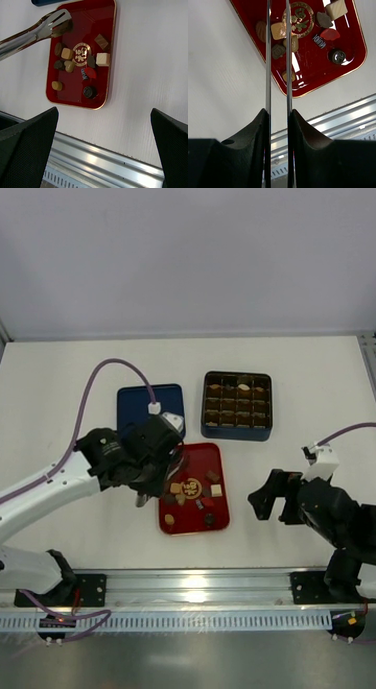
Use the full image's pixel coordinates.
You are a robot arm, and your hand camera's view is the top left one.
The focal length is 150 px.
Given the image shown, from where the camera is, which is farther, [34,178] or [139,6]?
[139,6]

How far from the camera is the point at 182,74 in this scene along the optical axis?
9.97 inches

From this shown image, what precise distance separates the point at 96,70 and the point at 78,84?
55 millimetres

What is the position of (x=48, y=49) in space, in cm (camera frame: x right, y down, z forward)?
(-12.1, -11.7, 41.6)

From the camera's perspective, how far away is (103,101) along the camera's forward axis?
0.310 m

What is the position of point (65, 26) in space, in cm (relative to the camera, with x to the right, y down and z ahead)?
(-5.6, -13.3, 30.6)

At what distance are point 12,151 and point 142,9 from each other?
0.320 meters

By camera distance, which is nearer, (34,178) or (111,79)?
(34,178)

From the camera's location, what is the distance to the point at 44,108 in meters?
0.414

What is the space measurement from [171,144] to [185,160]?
1.9 centimetres

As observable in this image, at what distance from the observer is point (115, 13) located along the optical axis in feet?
0.988

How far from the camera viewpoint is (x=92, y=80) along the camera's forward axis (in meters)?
0.342

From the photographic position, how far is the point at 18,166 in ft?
0.288

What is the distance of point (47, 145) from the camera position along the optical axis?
12.7 centimetres

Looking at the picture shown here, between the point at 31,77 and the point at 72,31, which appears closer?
the point at 72,31

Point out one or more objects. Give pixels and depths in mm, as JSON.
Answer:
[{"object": "red tray", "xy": [98, 19], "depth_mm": 341}, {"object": "chocolate", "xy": [102, 59], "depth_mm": 314}]

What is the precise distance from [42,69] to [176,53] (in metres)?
0.328

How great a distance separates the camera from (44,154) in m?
0.121
